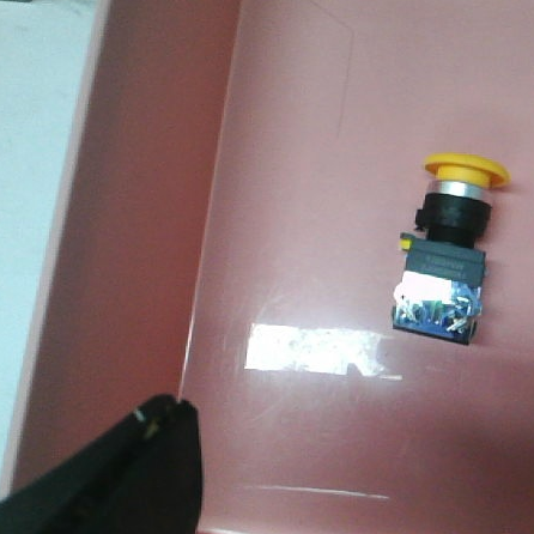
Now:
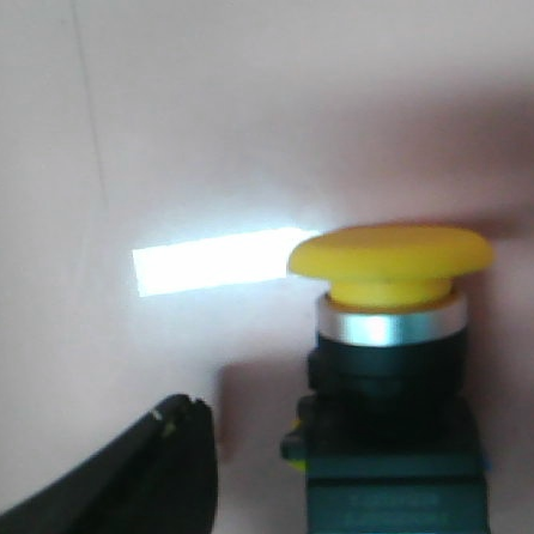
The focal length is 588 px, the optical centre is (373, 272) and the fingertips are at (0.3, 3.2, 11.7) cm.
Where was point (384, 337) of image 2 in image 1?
[458, 192]
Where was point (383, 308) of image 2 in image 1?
[460, 180]
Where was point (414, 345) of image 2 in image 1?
[470, 198]
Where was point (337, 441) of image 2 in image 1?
[425, 236]
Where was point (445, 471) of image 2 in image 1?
[469, 257]
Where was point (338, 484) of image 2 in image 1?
[422, 252]
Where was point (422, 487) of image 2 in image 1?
[458, 260]
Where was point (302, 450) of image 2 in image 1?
[409, 236]
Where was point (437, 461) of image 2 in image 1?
[467, 251]
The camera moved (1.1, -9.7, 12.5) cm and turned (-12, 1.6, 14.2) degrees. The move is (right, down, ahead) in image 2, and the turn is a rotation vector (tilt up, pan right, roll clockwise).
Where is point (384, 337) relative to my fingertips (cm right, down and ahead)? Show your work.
Match in image 1: (458, 192)
Lens distortion: small
Corrected for the turn = (458, 192) rotated by (12, -1.6, -14.2) degrees = (407, 45)
Parallax in y = 45 - 337 = -292 px
Pixels from centre = 45 - 272 = -227 px
Depth = (focal length * move down - pixels from centre * move ahead) / parallax = (588 * (-9.7) - (-227) * 12.5) / (-292) = (-5703.6 - (-2837.5)) / (-292) = -2866.1 / (-292) = 9.8 cm
Right of the camera = (x - centre x) * depth / focal length = (384 - 373) * 9.8 / 588 = 0.2 cm
Down from the camera = (y - centre y) * depth / focal length = (337 - 272) * 9.8 / 588 = 1.1 cm
Offset = (right, down, depth) - fingertips = (0.2, 1.1, 9.8) - (0.3, 3.2, 11.7) = (-0.1, -2.1, -1.9) cm
Is that point where the fingertips would close? no
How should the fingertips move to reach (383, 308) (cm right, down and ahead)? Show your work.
Match in image 1: (460, 180)
Lens distortion: small
Corrected for the turn = (460, 180) rotated by (12, -1.6, -14.2) degrees = (406, 31)
Parallax in y = 31 - 308 = -277 px
Pixels from centre = 31 - 272 = -241 px
Depth = (focal length * move down - pixels from centre * move ahead) / parallax = (588 * (-9.7) - (-241) * 12.5) / (-277) = (-5703.6 - (-3012.5)) / (-277) = -2691.1 / (-277) = 9.7 cm
Right of the camera = (x - centre x) * depth / focal length = (383 - 373) * 9.7 / 588 = 0.2 cm
Down from the camera = (y - centre y) * depth / focal length = (308 - 272) * 9.7 / 588 = 0.6 cm
Offset = (right, down, depth) - fingertips = (0.2, 0.6, 9.7) - (0.3, 3.2, 11.7) = (-0.1, -2.6, -2.0) cm
Is that point where the fingertips would close? no
